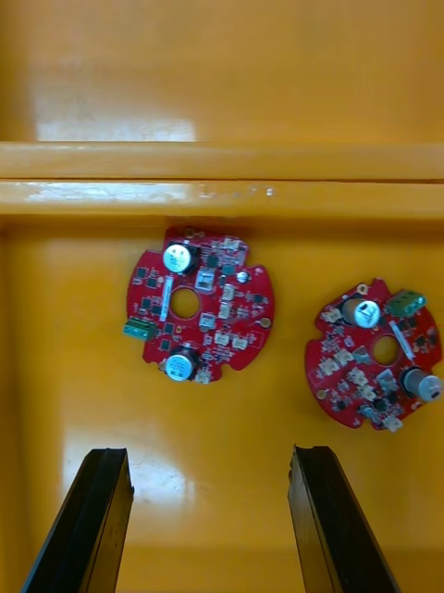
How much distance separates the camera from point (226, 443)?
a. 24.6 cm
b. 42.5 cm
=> a.
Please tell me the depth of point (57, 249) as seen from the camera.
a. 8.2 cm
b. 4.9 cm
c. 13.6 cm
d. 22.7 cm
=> d.
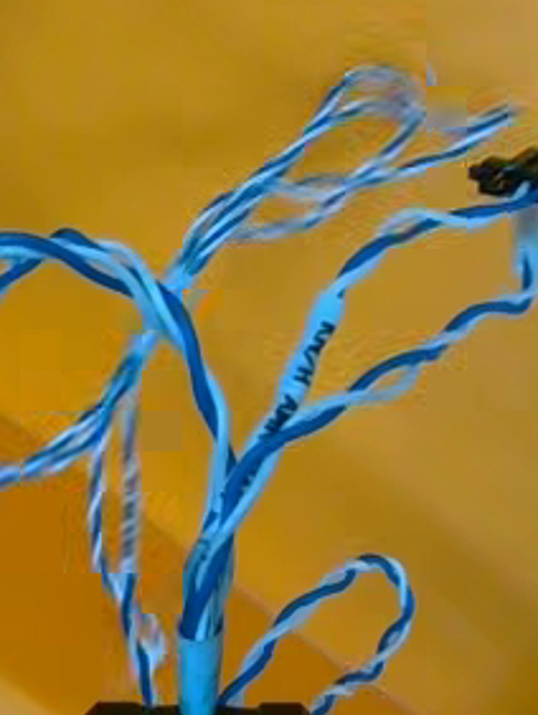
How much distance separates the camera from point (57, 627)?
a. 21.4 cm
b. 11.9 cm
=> a.
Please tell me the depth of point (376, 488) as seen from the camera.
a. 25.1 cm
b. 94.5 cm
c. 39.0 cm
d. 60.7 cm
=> a.
